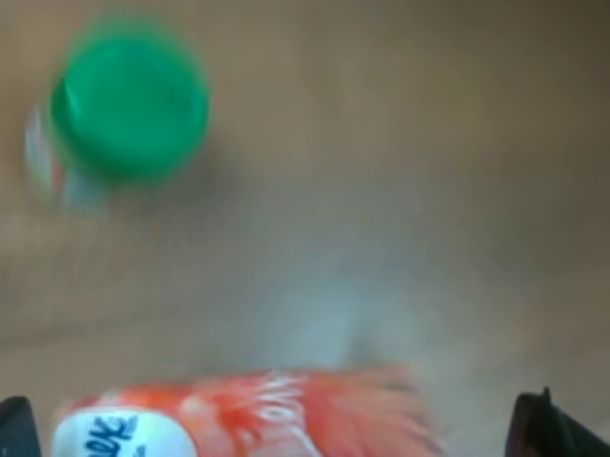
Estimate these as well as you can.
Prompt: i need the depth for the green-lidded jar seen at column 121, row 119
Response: 28.4 cm

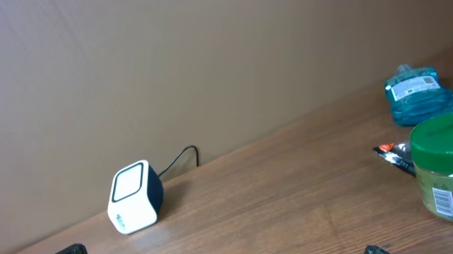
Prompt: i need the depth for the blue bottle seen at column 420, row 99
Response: 40.2 cm

